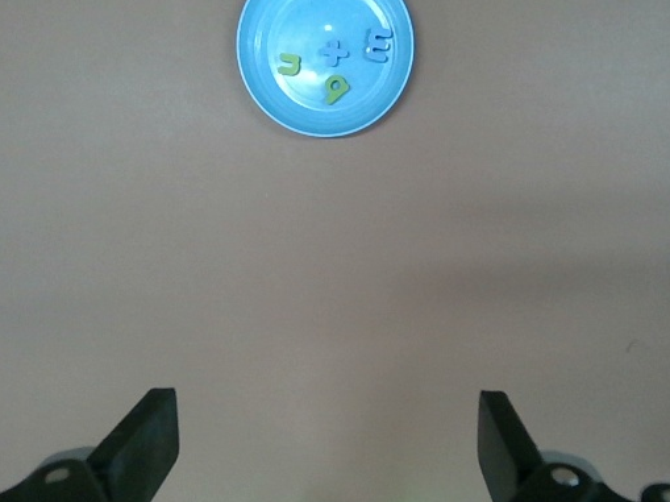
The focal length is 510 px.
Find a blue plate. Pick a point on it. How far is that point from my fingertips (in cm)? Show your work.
Where the fingertips would meet: at (327, 420), depth ~ 16.4 cm
Blue plate: at (324, 42), depth ~ 58.7 cm
Forward = object depth - fingertip depth = 58.7 - 16.4 = 42.3 cm
Right of the fingertips ~ -3.0 cm
Down from the fingertips ~ -27.4 cm
Total distance = sqrt(forward**2 + right**2 + down**2) = sqrt(42.3**2 + (-3.0)**2 + (-27.4)**2) = 50.5 cm
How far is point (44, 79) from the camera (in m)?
0.602
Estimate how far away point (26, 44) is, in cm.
59.6
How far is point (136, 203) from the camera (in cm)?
62.6
